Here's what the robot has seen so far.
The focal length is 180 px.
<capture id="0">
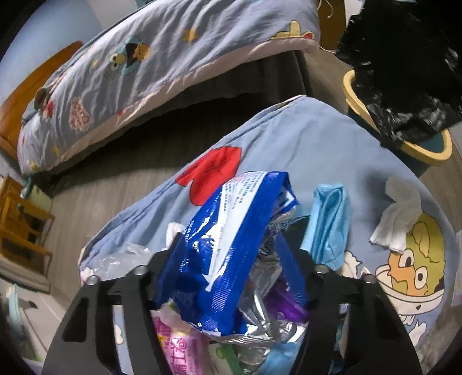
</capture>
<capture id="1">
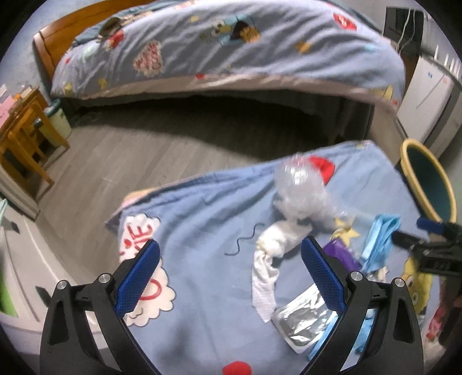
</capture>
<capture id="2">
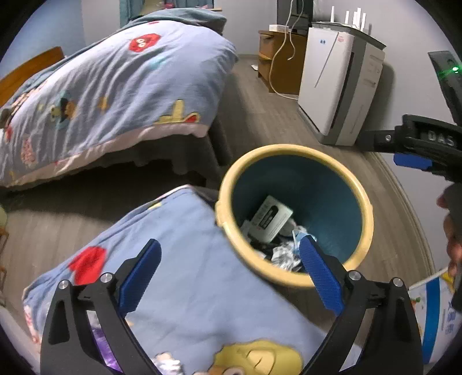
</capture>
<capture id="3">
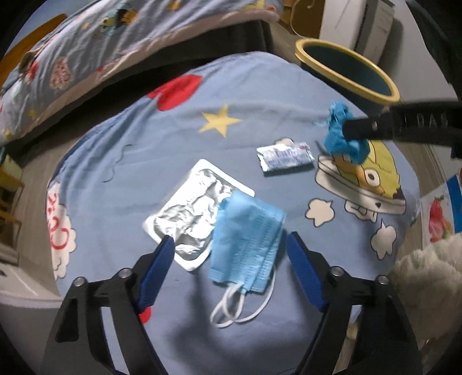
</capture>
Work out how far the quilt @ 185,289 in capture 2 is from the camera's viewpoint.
Approx. 200 mm

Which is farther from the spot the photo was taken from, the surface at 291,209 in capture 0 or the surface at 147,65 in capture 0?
The surface at 147,65 in capture 0

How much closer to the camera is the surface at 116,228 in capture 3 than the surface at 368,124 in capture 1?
264 mm

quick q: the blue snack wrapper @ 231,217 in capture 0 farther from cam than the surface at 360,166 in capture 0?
No

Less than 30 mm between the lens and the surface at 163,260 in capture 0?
No

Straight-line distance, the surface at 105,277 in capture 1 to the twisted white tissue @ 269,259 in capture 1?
Approx. 159 mm

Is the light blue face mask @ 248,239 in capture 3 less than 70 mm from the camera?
No

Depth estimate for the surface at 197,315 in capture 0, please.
Approx. 78 mm

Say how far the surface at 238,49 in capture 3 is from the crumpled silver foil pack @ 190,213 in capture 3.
Approx. 515 mm

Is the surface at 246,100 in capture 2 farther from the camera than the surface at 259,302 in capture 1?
Yes

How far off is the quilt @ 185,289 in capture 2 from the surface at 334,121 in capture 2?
Approx. 835 mm

